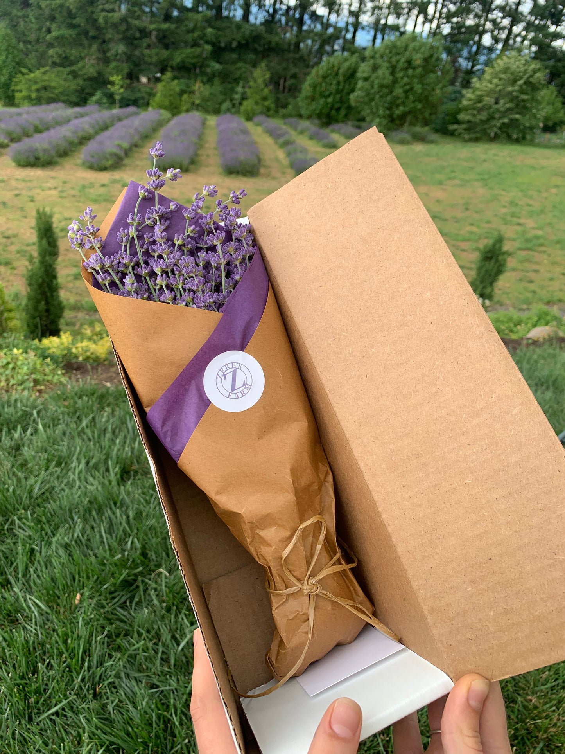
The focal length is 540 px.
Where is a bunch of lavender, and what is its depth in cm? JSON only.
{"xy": [174, 258], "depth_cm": 33.0}
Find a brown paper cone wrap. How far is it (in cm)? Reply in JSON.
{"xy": [251, 465], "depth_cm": 33.6}
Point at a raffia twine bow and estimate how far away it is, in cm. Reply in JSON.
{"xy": [315, 592], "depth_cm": 34.9}
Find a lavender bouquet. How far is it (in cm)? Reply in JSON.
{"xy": [226, 399], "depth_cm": 32.8}
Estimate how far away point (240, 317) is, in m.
0.337
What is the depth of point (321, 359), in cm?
34.2
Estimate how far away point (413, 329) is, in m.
0.316
